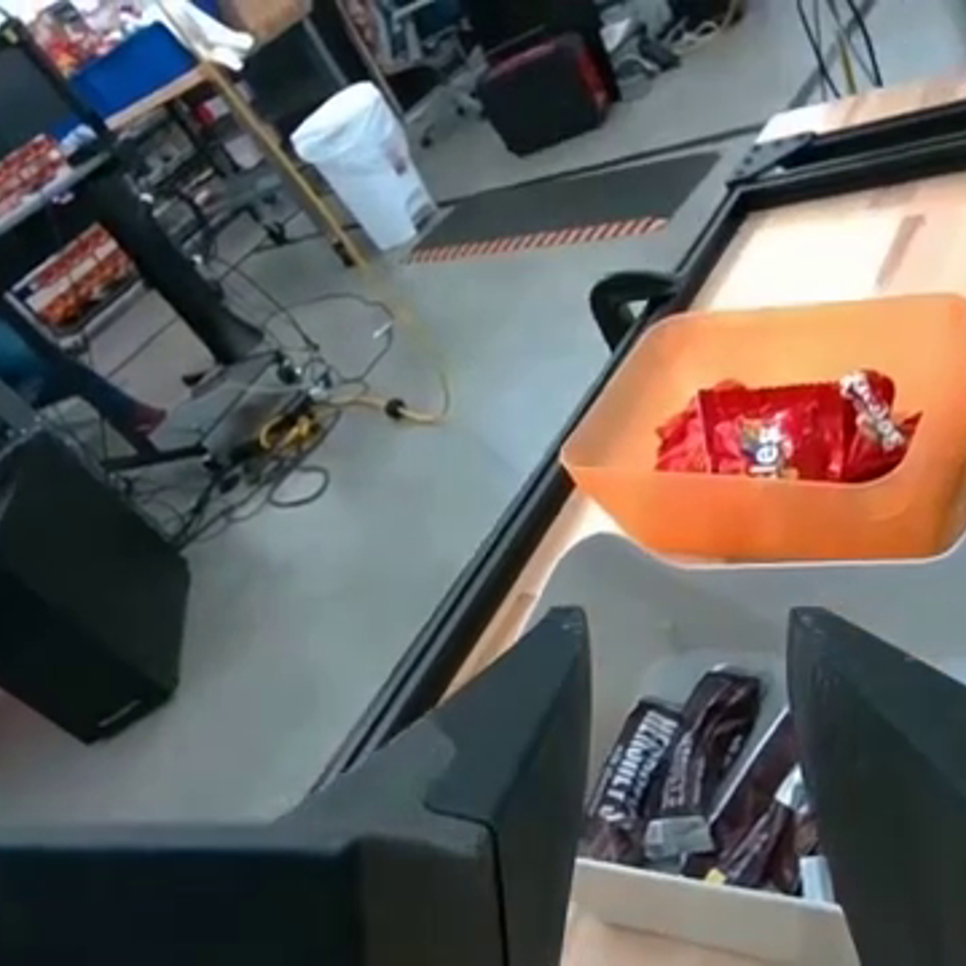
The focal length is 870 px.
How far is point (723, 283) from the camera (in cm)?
65.0
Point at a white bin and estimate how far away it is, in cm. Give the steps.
Location: (350, 138)
Opposite edges: (338, 197), (406, 139)
Span in pixels = √((406 − 338)² + (197 − 139)²) = 89 px
Actual span ≈ 40.0 cm
Distance from the camera = focal length × actual span / span in pixels = 870 × 40.0 / 89 = 391.0 cm
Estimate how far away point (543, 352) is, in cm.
271.3
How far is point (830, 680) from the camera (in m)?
0.09
